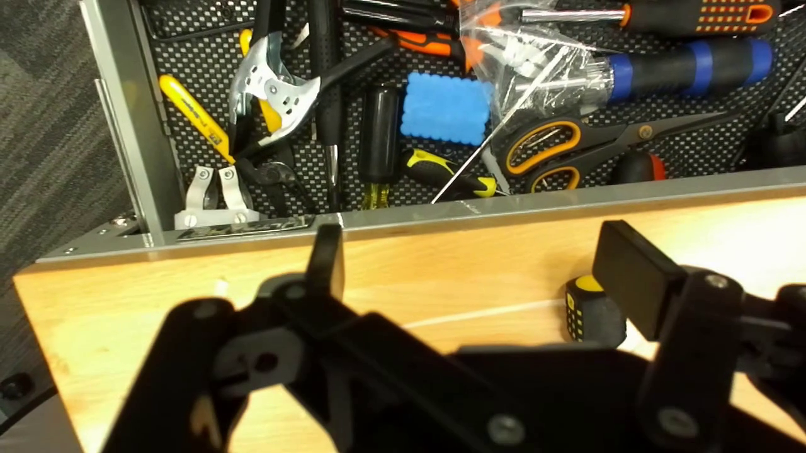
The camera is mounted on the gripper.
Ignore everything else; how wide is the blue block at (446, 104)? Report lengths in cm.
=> 4.8 centimeters
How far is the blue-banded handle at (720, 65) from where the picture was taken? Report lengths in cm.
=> 34.8 centimeters
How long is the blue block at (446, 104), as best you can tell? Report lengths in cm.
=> 6.8 centimeters
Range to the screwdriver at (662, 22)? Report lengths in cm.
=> 35.0 centimeters
